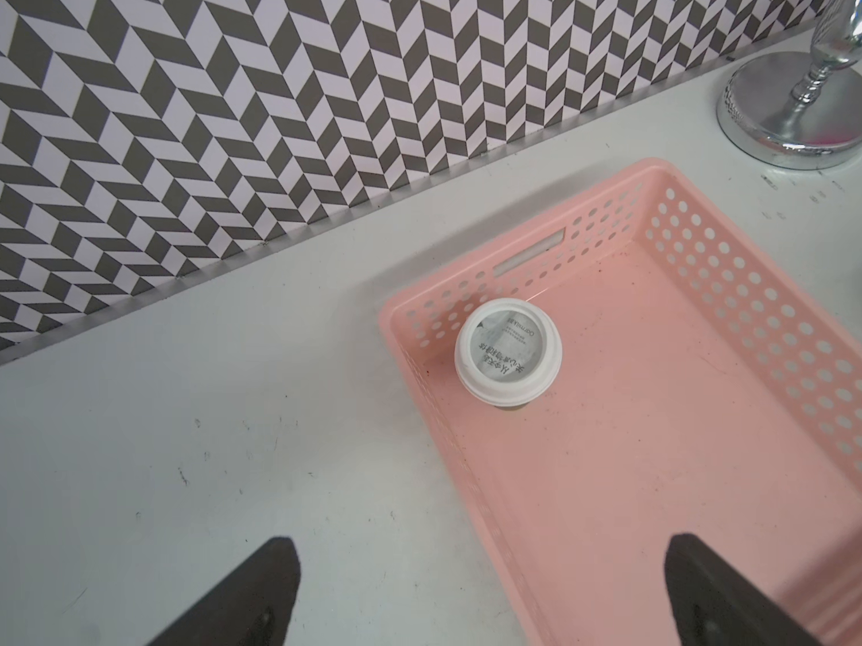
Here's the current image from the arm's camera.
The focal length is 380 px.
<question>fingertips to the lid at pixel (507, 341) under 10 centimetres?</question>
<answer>No</answer>
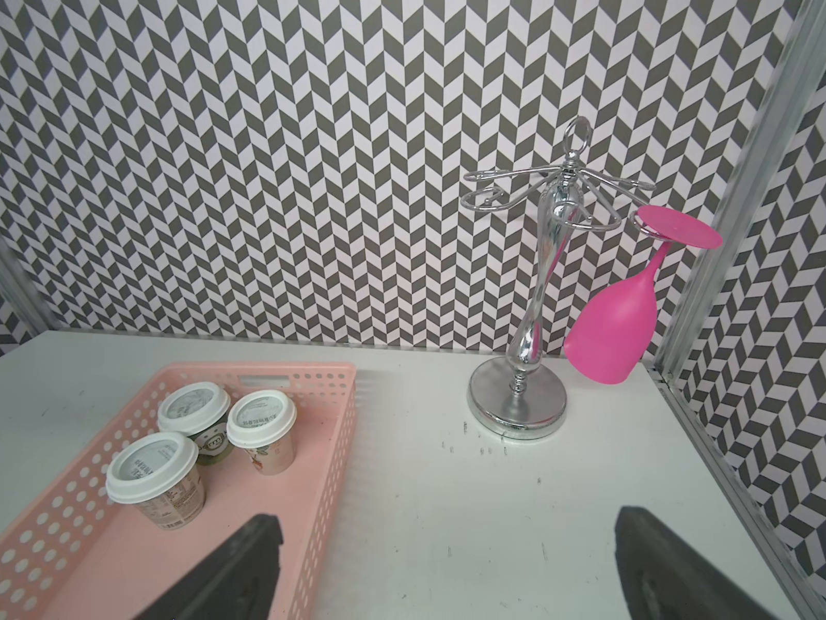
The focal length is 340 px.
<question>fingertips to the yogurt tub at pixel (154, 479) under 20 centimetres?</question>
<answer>No</answer>
